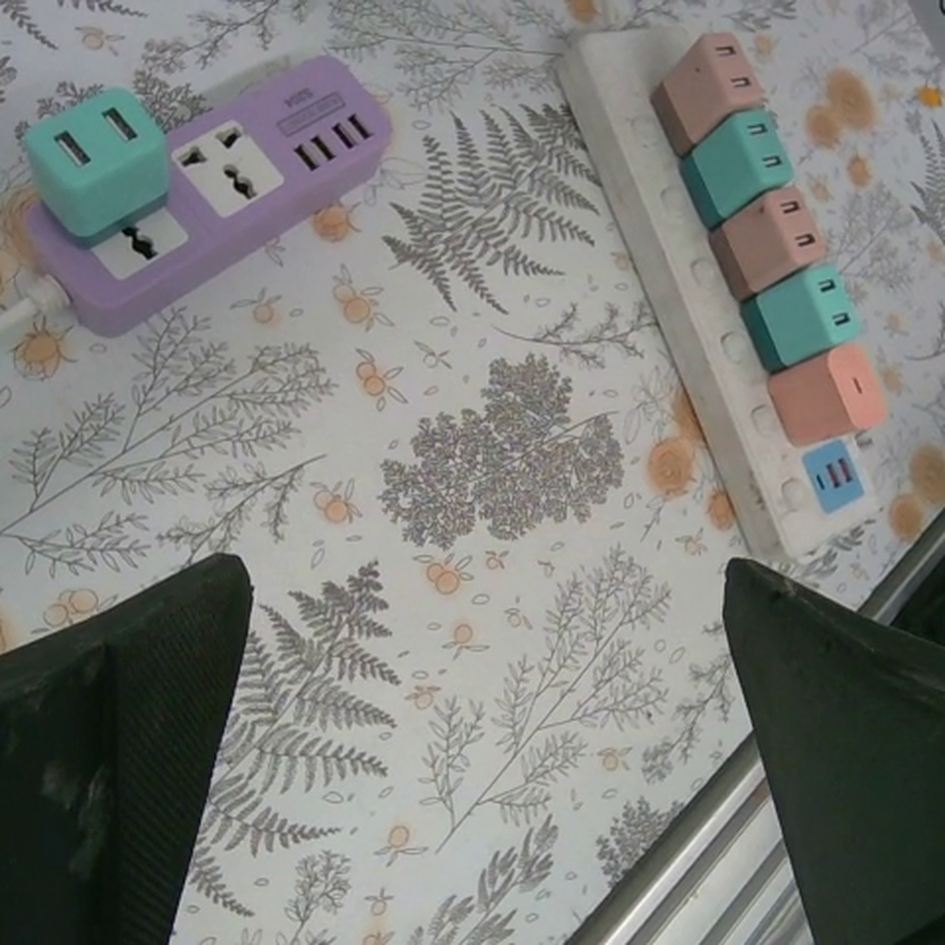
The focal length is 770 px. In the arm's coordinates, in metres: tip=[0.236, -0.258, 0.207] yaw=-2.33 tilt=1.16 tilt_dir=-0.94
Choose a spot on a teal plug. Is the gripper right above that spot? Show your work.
Teal plug: pixel (97, 156)
Where the gripper would land: (309, 627)
Gap right in the picture ≈ -0.093 m
Gap up in the picture ≈ 0.146 m
Picture right, in the arm's axes = (cos(yaw), sin(yaw)) = (cos(-2.33), sin(-2.33)) = (-0.688, -0.725)
Picture up, in the arm's axes = (-sin(yaw), cos(yaw)) = (0.725, -0.688)
Move = gap right × picture right + gap up × picture up = -0.093 × (-0.688, -0.725) + 0.146 × (0.725, -0.688) = (0.170, -0.033) m
Goal = tip + move = (0.236, -0.258) + (0.170, -0.033) = (0.406, -0.291) m
Distance to move = √(0.170² + (-0.033)²) = 0.173 m
Lined up (within 0.02 m)? 0.173 ≥ 0.02, so no
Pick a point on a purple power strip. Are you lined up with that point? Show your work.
Purple power strip: pixel (312, 119)
Where the gripper would land: (309, 627)
Gap right in the picture ≈ -0.018 m
Gap up in the picture ≈ 0.216 m
Picture right, in the arm's axes = (cos(yaw), sin(yaw)) = (cos(-2.33), sin(-2.33)) = (-0.688, -0.725)
Picture up, in the arm's axes = (-sin(yaw), cos(yaw)) = (0.725, -0.688)
Move = gap right × picture right + gap up × picture up = -0.018 × (-0.688, -0.725) + 0.216 × (0.725, -0.688) = (0.169, -0.136) m
Goal = tip + move = (0.236, -0.258) + (0.169, -0.136) = (0.405, -0.394) m
Distance to move = √(0.169² + (-0.136)²) = 0.217 m
Lined up (within 0.02 m)? 0.217 ≥ 0.02, so no
